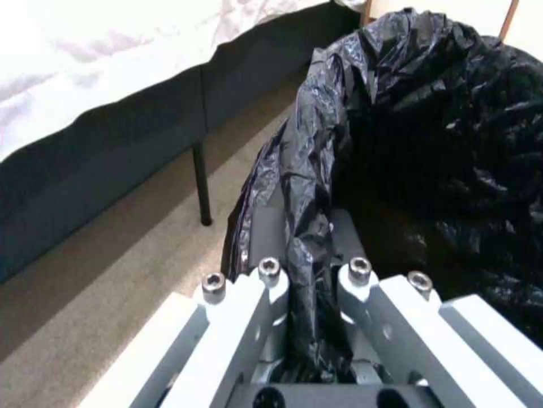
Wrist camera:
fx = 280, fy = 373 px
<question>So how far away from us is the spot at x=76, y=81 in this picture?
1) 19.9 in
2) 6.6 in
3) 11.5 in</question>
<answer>3</answer>
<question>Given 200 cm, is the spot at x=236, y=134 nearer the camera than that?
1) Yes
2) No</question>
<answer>1</answer>
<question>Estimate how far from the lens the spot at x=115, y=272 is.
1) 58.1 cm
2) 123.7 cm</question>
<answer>1</answer>
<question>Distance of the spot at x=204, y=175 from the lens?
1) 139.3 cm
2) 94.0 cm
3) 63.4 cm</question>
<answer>3</answer>
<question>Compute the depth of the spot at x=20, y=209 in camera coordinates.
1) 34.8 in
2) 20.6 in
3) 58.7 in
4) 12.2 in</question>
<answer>4</answer>
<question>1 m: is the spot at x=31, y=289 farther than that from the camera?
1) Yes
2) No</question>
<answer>2</answer>
